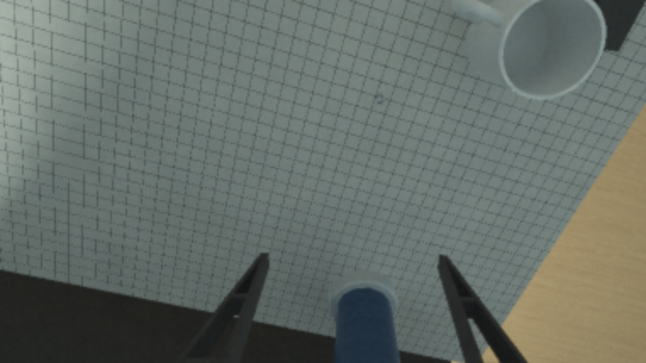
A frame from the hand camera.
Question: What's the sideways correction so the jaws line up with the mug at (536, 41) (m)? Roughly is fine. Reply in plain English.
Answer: The side-to-side move that centers the gripper on the mug at (536, 41) is 0.17 m to the right.

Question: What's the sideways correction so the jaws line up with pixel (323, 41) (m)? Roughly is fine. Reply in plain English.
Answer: The side-to-side move that centers the gripper on pixel (323, 41) is 0.03 m to the left.

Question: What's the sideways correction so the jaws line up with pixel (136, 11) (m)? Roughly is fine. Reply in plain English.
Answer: The side-to-side move that centers the gripper on pixel (136, 11) is 0.20 m to the left.

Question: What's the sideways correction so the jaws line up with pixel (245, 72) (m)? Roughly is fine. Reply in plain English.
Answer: The side-to-side move that centers the gripper on pixel (245, 72) is 0.11 m to the left.

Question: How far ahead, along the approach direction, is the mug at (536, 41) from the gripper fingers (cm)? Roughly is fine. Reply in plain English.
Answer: Depth-wise, along the approach, the mug at (536, 41) lies in front of the fingers by 23 cm.

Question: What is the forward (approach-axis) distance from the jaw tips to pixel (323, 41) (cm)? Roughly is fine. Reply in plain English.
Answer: Along the gripper's pointing direction, pixel (323, 41) lies ahead of the fingertips by 23 cm.

